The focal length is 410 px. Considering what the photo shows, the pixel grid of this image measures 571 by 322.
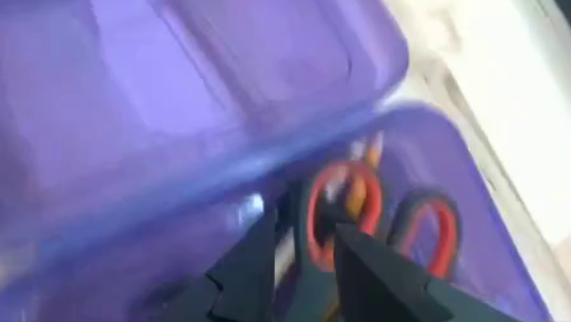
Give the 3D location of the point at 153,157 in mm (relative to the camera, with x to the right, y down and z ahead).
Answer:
(-62, -2, 192)

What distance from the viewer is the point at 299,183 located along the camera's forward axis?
0.575ft

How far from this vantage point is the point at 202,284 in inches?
2.76

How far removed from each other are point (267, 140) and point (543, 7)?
0.208 m

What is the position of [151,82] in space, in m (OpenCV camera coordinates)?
(-0.067, -0.039, 0.203)

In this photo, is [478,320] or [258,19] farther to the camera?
[258,19]

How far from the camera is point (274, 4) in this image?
0.221 metres

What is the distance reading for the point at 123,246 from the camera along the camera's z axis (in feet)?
0.599

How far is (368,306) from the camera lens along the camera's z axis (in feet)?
0.263

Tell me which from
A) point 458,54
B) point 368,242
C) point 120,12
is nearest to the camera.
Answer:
point 368,242

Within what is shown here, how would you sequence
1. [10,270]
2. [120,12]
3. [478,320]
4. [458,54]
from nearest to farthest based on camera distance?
[478,320] → [10,270] → [120,12] → [458,54]

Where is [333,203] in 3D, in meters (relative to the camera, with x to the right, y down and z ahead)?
(0.020, 0.018, 0.175)

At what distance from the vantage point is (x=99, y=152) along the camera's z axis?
18.9 centimetres

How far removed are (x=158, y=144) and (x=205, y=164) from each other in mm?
25

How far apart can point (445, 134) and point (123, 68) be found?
0.158 meters

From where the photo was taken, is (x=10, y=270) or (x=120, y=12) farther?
(x=120, y=12)

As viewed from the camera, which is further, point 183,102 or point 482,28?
point 482,28

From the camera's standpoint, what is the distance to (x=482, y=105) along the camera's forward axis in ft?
0.806

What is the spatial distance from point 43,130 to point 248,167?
0.324 ft

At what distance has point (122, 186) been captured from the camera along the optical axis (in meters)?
0.185

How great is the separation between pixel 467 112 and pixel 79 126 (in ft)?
0.686

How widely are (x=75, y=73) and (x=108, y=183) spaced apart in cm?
5.9

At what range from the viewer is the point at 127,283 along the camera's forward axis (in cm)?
18.1
